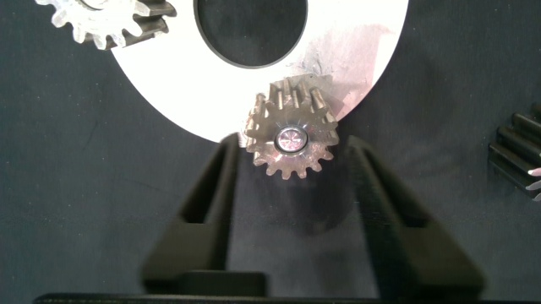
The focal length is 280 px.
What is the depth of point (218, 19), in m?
0.13
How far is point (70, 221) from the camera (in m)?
0.19
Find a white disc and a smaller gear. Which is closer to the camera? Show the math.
White disc: at (169, 93), depth ~ 14.1 cm
Smaller gear: at (291, 138), depth ~ 11.1 cm
Comparison: 11.1 < 14.1
Closer to the camera: smaller gear
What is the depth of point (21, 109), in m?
0.15
